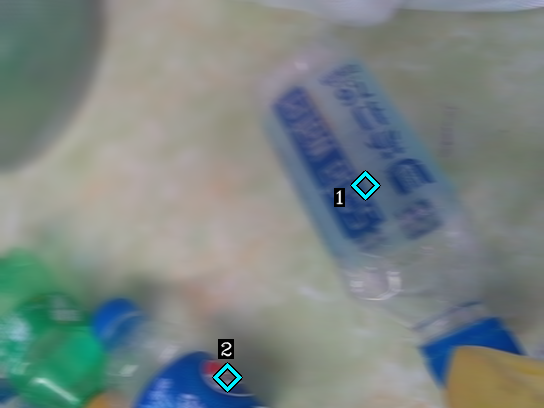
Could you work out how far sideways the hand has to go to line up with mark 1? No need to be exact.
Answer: Right 0.06 m
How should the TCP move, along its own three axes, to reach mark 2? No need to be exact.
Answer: Right 0.01 m, down 0.10 m, forward 0.10 m
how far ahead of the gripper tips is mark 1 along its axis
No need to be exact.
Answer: 0.10 m
